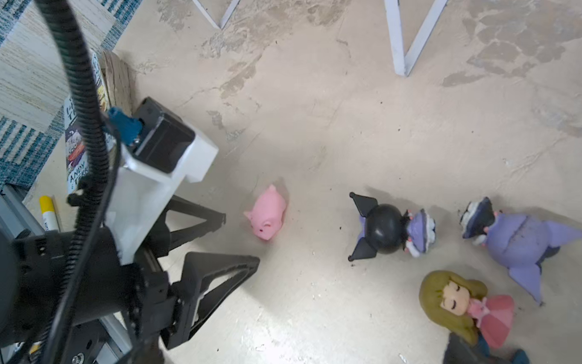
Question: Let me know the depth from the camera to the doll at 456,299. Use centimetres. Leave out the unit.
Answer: 18.4

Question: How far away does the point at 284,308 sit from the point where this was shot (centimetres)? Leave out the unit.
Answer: 26.5

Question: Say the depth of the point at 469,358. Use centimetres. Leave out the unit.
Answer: 7.9

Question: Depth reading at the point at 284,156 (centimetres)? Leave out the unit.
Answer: 31.8

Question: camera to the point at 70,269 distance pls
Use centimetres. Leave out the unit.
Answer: 16.8

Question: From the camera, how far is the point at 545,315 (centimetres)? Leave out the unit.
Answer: 18.7

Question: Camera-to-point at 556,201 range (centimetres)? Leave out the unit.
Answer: 20.4

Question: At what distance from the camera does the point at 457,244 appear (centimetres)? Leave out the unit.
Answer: 22.2

